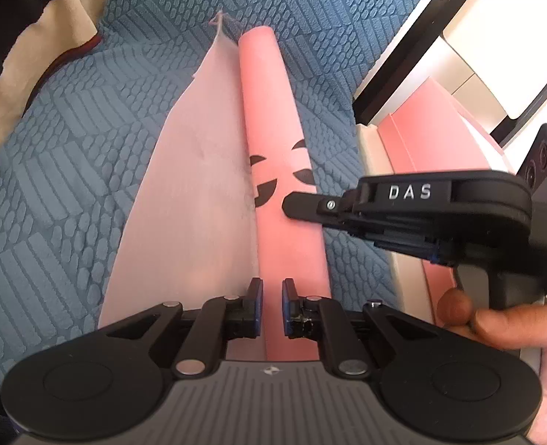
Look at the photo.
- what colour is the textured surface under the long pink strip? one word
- blue
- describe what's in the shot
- A black gripper is over a long pink strip with dark marks and a paler piece beside it, on a textured surface, with a hand at the right edge.
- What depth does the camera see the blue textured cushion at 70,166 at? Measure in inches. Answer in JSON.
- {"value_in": 7.3}
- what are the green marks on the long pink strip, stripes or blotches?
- blotches, but they're black, not green
